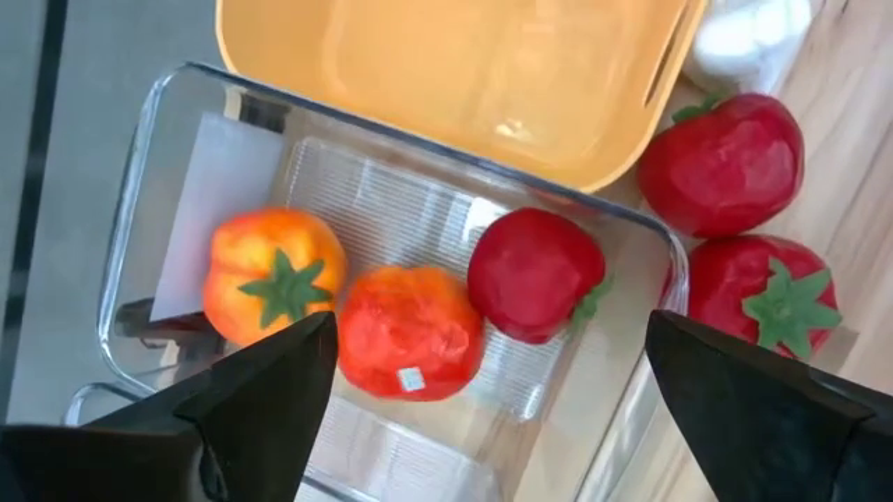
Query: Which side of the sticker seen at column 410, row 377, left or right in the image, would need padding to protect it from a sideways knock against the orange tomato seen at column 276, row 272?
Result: Left.
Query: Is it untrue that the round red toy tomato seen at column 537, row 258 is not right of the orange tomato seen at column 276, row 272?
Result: Yes.
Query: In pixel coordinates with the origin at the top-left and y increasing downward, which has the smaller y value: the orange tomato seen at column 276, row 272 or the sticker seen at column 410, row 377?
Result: The orange tomato.
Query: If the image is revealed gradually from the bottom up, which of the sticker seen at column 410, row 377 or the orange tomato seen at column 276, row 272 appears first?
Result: The sticker.
